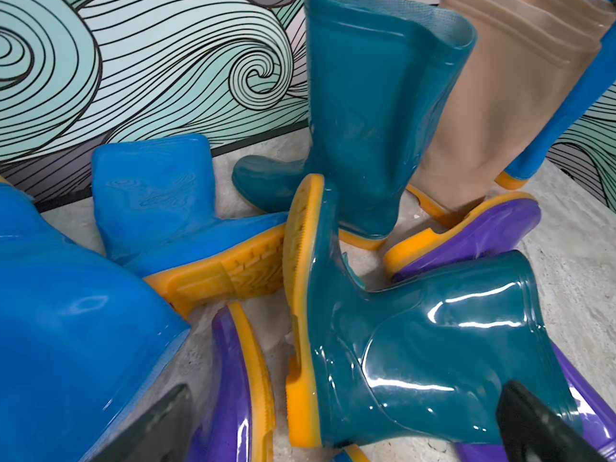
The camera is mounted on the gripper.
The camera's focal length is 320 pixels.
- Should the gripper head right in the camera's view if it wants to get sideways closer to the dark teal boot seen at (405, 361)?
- Yes
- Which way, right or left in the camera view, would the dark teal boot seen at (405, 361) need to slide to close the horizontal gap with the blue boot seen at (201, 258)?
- Left
